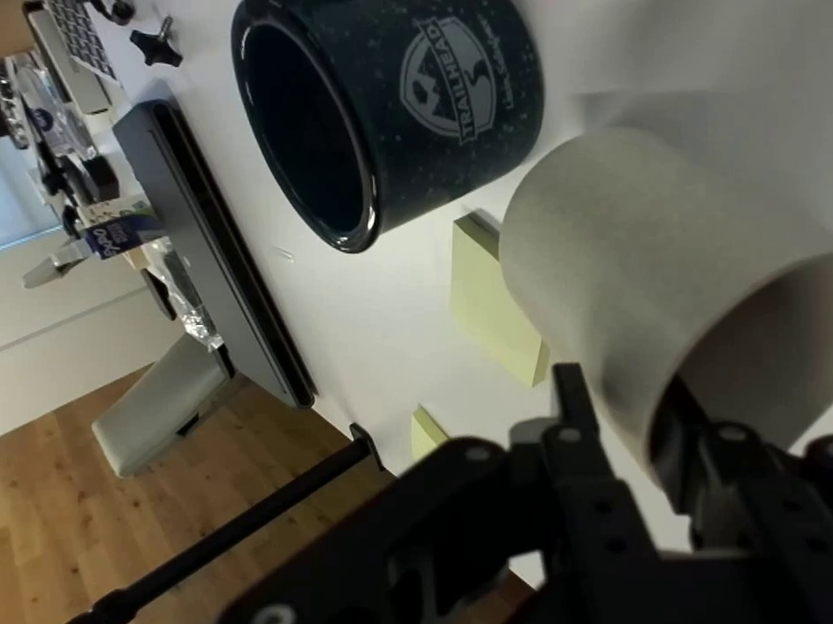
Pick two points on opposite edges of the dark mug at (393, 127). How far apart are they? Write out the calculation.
Actual span ≈ 13.1 cm
Opposite edges: (251, 127), (540, 127)
Apparent span = 540 - 251 = 289 px
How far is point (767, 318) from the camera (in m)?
0.202
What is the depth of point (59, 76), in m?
1.063
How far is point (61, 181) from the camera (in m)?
1.816
